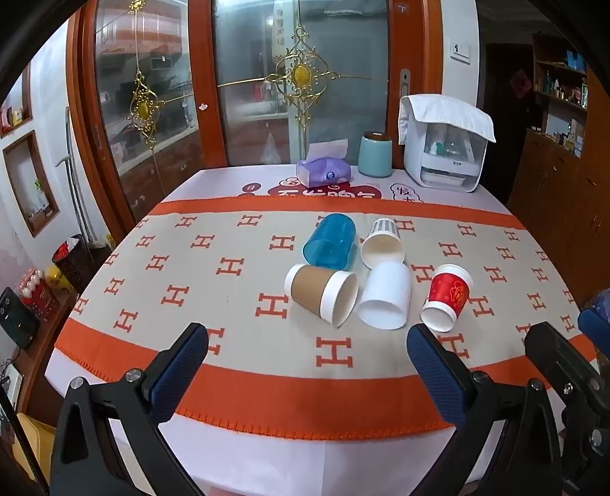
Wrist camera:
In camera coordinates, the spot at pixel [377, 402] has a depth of 21.7 centimeters.
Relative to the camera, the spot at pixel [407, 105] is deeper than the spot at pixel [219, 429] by 39.9 centimeters.
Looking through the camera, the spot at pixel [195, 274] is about 38.8 centimeters away.
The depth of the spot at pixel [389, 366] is 25.1 centimeters.
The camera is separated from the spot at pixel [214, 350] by 27.5 centimeters.
